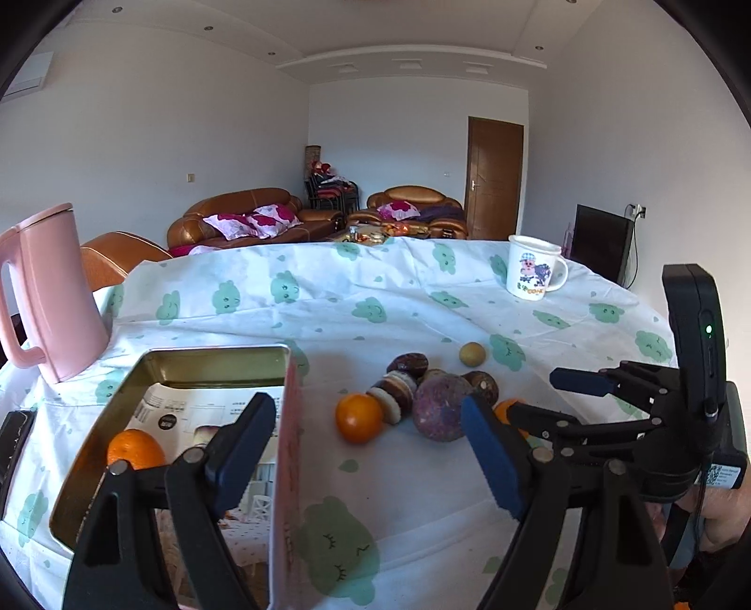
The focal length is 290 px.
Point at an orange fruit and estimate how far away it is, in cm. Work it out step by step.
Position in the image: (358, 411)
Edges: (335, 418), (382, 418)
Size in the image = 382 − 335 = 47 px
True size ≈ 3.2 cm
Distance from the camera = focal length × true size / size in the image = 290 × 3.2 / 47 = 19.7 cm
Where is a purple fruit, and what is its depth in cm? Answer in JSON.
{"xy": [436, 407], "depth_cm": 18.2}
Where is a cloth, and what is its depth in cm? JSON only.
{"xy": [405, 496], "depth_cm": 15.7}
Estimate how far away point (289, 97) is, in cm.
326.9
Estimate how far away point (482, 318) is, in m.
0.373
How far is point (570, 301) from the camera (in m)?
0.416
